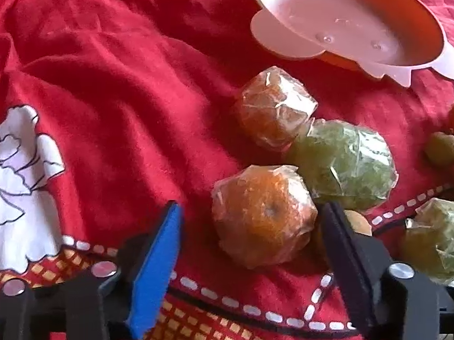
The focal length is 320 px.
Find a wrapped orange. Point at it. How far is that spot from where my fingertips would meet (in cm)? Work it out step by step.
Where the fingertips would meet: at (250, 215), depth ≈ 13.1 cm
Wrapped orange: at (264, 221), depth ≈ 10.9 cm
Forward = object depth − fingertip depth = 10.9 − 13.1 = -2.2 cm
Right of the fingertips ≈ 0.5 cm
Down from the fingertips ≈ -0.4 cm
Total distance = √(forward² + right² + down²) = √((-2.2)² + 0.5² + (-0.4)²) = 2.3 cm
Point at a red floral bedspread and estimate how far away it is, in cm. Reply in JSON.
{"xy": [69, 50], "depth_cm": 17.3}
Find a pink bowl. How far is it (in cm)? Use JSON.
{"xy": [347, 20], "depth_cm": 23.9}
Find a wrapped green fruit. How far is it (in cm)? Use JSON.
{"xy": [341, 164], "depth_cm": 13.4}
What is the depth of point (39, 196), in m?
0.121
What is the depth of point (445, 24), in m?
0.257
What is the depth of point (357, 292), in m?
0.074
